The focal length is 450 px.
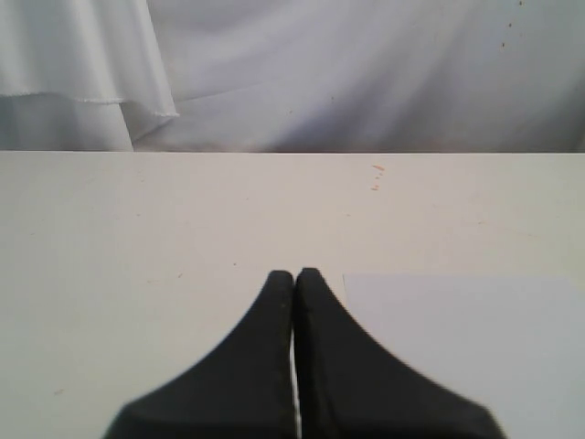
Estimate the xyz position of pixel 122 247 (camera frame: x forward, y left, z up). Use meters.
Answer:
(0.492, 0.183, -0.052)

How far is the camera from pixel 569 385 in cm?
33.0

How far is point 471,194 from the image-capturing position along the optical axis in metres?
0.589

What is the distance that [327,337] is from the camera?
0.081 metres

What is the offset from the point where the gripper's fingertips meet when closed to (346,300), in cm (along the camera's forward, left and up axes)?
(29.2, -5.0, -6.1)

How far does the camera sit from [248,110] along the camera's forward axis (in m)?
0.829

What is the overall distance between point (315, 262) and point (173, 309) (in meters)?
0.147

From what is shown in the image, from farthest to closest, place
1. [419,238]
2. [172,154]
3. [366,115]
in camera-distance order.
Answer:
[366,115] > [172,154] > [419,238]

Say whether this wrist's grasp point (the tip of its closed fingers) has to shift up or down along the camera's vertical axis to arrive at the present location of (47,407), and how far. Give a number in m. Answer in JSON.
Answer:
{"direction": "down", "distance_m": 0.115}

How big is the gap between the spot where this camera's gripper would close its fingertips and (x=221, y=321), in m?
0.287

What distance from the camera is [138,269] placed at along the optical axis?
1.500 ft

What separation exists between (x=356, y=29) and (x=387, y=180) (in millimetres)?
293

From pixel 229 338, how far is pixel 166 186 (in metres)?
0.564

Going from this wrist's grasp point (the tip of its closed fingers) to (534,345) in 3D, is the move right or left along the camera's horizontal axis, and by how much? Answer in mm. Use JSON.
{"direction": "right", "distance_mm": 193}

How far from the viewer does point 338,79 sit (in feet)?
2.593

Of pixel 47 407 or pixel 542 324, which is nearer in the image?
pixel 47 407

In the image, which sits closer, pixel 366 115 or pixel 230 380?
pixel 230 380

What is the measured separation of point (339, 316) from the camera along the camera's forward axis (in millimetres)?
90

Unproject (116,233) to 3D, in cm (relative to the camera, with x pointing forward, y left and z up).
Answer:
(51.5, 19.9, -3.9)

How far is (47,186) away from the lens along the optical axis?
62.6cm

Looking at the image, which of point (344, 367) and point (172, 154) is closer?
point (344, 367)

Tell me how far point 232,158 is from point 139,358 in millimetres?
395

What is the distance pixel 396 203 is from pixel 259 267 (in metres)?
0.210

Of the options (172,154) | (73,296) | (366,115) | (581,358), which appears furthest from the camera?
(366,115)

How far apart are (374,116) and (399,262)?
0.429 metres

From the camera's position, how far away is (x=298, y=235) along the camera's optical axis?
0.506 metres

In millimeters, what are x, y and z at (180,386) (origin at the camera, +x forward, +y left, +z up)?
(63, 15, -26)
